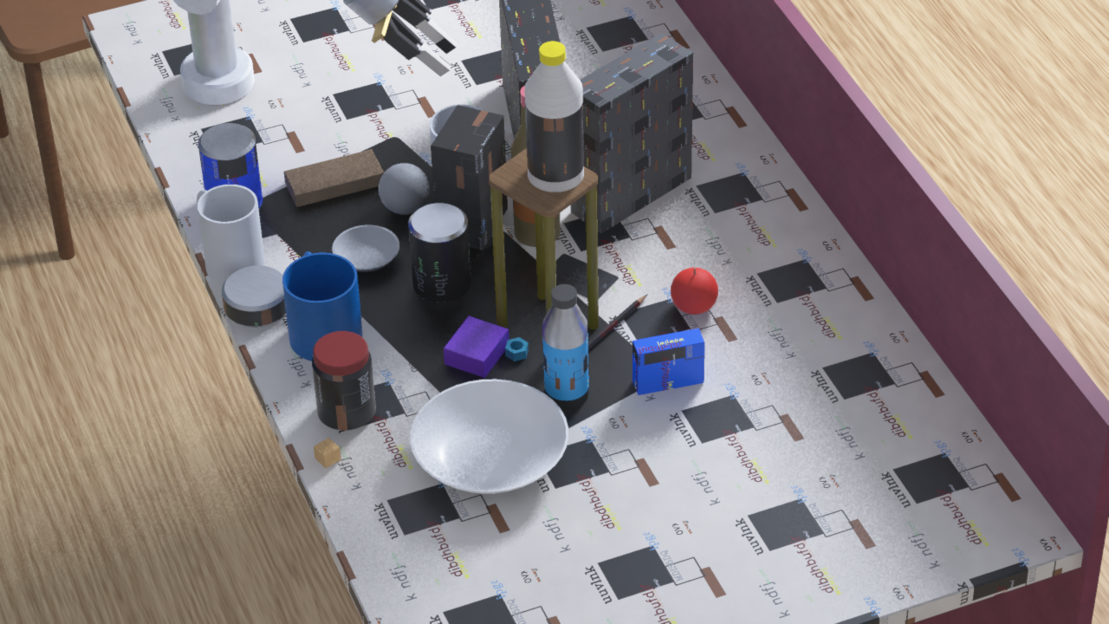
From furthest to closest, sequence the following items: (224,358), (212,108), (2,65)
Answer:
(2,65)
(224,358)
(212,108)

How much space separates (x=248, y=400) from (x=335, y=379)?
4.458ft

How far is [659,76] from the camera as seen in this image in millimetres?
3555

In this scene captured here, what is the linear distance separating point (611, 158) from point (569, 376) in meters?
0.345

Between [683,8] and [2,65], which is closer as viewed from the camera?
[683,8]

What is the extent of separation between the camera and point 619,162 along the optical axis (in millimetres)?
3589

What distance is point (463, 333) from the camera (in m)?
3.467

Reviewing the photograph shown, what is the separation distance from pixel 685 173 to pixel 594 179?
0.383 m

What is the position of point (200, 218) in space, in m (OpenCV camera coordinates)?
(-0.445, -0.117, 3.533)

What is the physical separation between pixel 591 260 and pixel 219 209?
0.502m

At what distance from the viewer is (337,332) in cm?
335.8

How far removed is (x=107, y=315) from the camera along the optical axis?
4821 millimetres

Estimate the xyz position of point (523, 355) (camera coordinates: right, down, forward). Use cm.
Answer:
(-3.8, 5.4, 346.8)

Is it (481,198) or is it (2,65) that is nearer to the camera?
(481,198)

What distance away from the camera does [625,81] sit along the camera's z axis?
3.537m

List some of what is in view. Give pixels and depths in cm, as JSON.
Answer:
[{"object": "cube", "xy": [327, 452], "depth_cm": 332.9}, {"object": "pencil", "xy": [615, 321], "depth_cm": 350.5}]

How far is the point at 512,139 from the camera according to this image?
145.20 inches

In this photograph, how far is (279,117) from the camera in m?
3.835
